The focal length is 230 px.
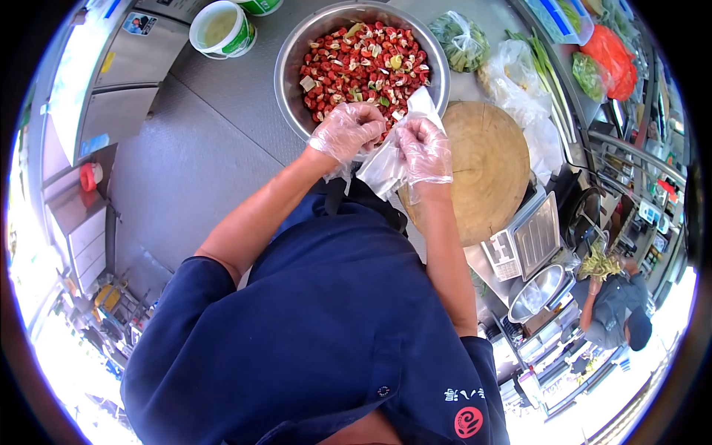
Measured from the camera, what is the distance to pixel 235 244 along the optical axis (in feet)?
1.00

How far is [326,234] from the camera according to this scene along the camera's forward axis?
338 millimetres

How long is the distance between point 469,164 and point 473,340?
16.42 inches

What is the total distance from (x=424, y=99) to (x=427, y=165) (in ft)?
0.33

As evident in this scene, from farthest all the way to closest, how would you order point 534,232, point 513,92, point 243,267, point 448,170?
point 534,232
point 513,92
point 243,267
point 448,170

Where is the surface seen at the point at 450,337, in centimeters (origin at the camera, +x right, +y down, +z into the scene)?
(12.1, 15.2, 23.9)

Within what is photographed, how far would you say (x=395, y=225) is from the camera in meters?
0.47

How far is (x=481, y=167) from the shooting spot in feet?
1.72

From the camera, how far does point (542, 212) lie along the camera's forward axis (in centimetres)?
61.3

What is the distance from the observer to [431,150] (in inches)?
11.55

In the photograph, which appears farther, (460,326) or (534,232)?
(534,232)

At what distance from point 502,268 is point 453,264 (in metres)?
0.62

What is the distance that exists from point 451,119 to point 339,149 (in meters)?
0.33

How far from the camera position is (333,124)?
0.29 m

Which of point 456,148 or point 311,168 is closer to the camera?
point 311,168

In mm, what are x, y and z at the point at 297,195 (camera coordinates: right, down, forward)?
(-86, -31, 336)

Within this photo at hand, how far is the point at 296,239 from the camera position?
1.114 ft

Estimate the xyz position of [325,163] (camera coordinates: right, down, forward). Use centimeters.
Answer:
(-4.1, -7.4, 31.2)

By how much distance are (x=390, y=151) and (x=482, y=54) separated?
46.2cm

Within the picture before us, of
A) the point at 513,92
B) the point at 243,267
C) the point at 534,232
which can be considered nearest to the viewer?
the point at 243,267

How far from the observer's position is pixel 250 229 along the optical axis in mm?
306

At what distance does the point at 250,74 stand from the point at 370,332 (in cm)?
143.6

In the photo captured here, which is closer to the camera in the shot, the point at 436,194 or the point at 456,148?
the point at 436,194
